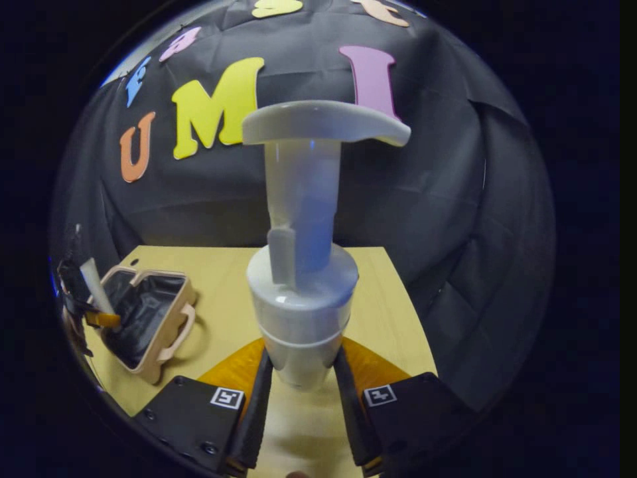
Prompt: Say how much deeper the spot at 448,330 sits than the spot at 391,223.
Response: 5.9 in

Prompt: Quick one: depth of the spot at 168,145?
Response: 20.6 in

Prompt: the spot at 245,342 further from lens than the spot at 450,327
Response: no

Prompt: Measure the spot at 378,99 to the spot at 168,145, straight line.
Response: 27.5 in

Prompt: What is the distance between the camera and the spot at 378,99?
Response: 16.4 in

